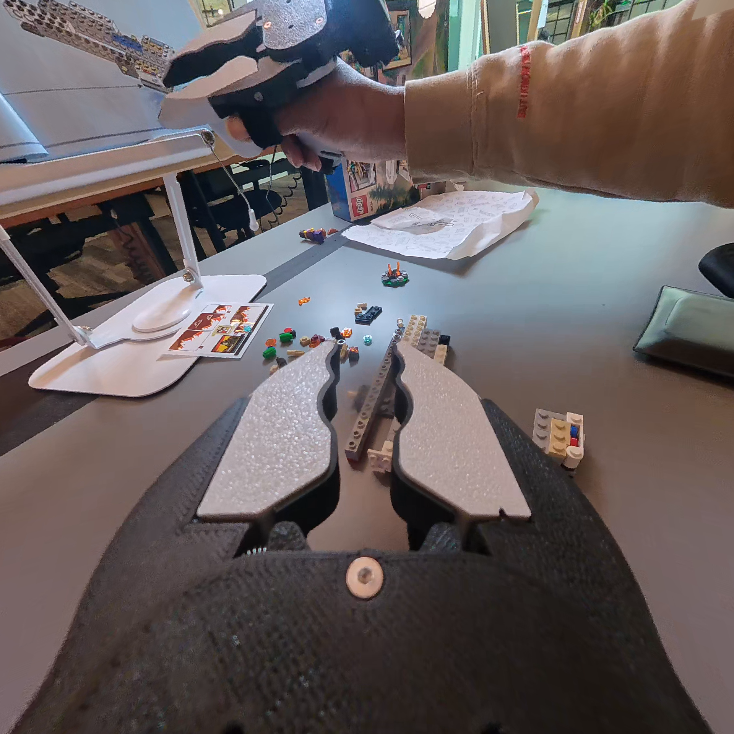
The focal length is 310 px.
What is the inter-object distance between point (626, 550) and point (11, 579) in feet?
1.036

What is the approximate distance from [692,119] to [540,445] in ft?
0.722

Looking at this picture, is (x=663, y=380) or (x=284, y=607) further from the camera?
(x=663, y=380)

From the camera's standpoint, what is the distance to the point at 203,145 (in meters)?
0.285

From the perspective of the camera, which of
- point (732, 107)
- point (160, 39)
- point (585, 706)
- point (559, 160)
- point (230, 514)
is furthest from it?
point (160, 39)

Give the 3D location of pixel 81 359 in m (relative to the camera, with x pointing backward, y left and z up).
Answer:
(-0.312, 0.289, 0.007)

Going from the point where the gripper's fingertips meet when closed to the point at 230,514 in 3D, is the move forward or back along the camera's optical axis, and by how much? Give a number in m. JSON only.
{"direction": "back", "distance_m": 0.082}

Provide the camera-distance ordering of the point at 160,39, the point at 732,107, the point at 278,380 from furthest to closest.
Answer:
the point at 160,39 > the point at 732,107 > the point at 278,380

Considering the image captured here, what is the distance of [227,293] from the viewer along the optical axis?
0.389 m

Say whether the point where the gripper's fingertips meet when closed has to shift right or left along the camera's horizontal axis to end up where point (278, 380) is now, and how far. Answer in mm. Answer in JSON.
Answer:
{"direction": "left", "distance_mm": 29}

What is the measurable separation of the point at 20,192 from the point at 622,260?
0.529 m

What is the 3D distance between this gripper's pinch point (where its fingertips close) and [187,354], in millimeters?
230

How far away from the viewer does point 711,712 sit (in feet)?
0.352

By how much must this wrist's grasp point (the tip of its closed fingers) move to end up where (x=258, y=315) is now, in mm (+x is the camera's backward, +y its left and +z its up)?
(-201, 121, 49)

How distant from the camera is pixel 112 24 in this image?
0.237 m

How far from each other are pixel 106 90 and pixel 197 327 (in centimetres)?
19.4

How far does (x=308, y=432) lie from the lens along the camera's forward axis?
82 mm

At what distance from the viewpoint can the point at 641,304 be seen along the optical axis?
28.3cm

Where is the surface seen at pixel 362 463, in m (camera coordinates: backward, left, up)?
(-0.195, 0.003, -0.061)

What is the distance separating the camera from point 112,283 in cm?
242.5

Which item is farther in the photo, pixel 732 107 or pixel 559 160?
pixel 559 160

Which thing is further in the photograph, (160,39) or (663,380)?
(160,39)

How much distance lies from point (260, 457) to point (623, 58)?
1.012ft

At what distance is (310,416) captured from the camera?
0.088 meters

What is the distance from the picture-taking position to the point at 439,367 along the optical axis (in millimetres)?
110

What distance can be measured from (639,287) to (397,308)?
237 mm

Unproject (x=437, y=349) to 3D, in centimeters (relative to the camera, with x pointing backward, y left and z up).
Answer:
(-24.0, -5.5, 1.4)
